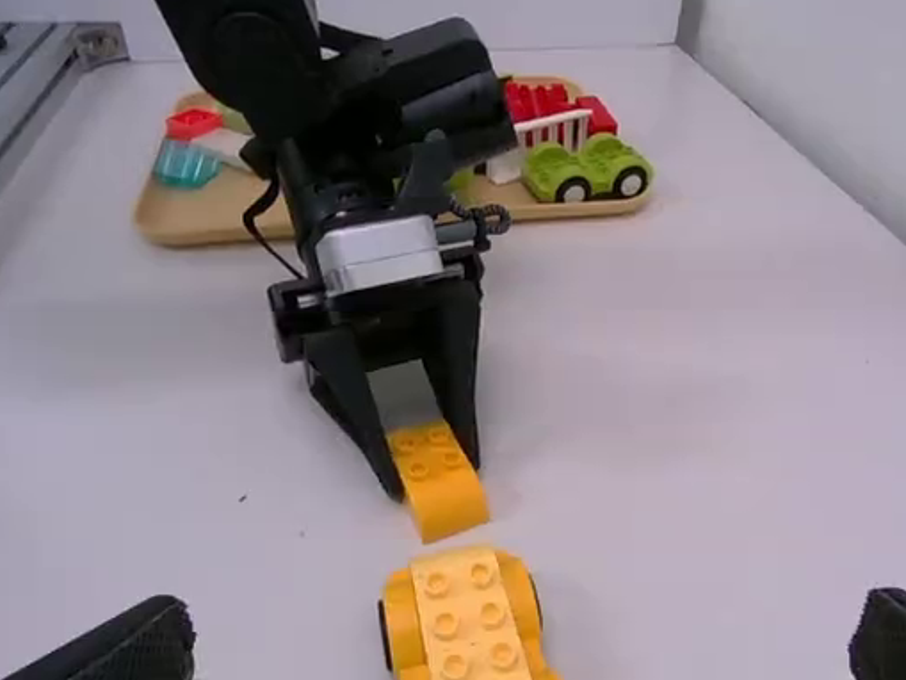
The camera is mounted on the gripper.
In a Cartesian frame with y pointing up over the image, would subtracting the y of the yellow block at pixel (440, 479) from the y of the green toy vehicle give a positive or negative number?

positive

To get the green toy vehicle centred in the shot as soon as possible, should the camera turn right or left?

right

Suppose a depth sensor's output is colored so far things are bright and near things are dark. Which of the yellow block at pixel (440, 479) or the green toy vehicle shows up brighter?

the green toy vehicle

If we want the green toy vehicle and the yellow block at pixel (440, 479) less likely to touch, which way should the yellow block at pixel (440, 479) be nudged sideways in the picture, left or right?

left

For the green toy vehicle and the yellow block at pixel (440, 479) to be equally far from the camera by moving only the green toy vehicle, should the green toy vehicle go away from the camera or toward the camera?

toward the camera

